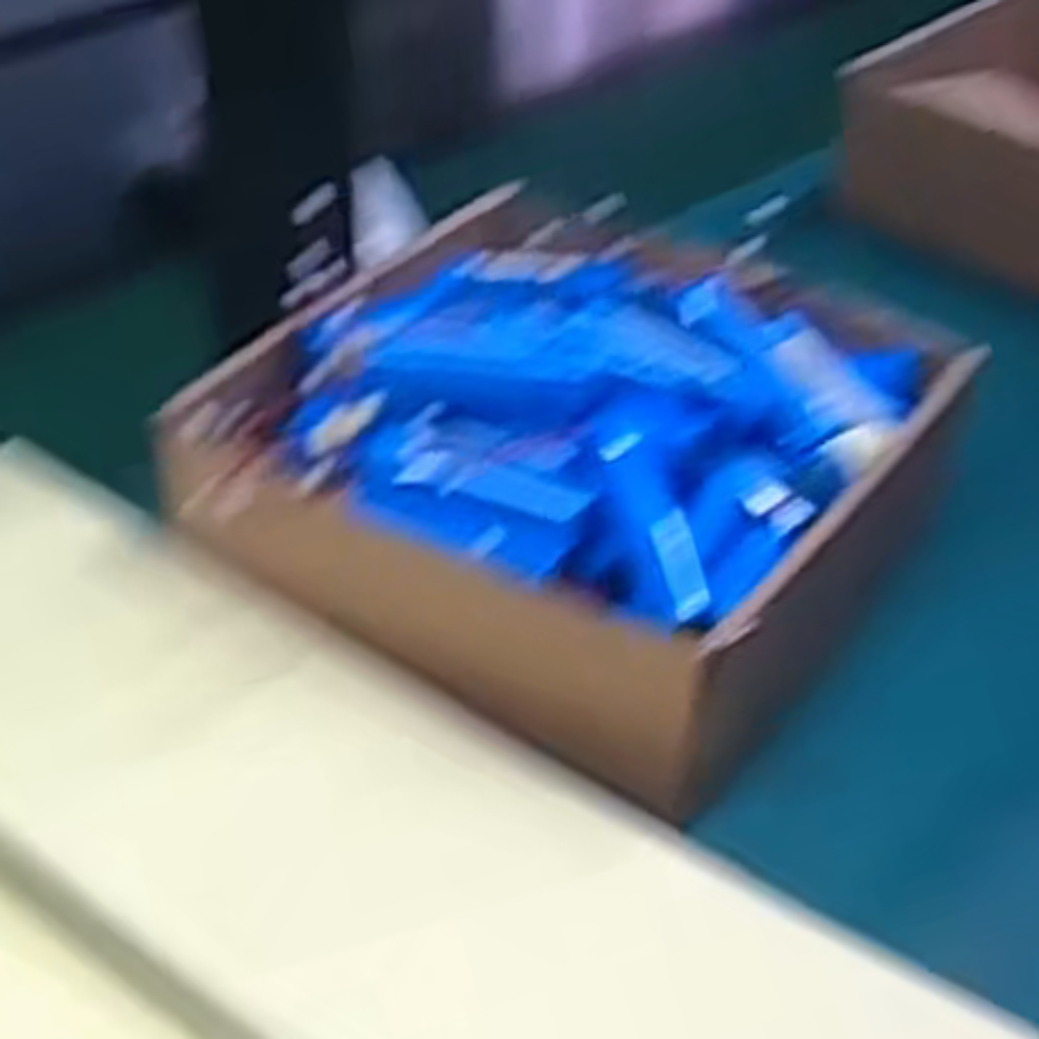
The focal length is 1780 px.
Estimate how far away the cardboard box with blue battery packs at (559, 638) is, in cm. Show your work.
Edges: (214, 366), (790, 702)
True span ≈ 21.8 cm
Apparent span = √((790 - 214)² + (702 - 366)²) = 667 px
Depth = focal length · true span / apparent span = 1780 · 21.8 / 667 = 58.2 cm
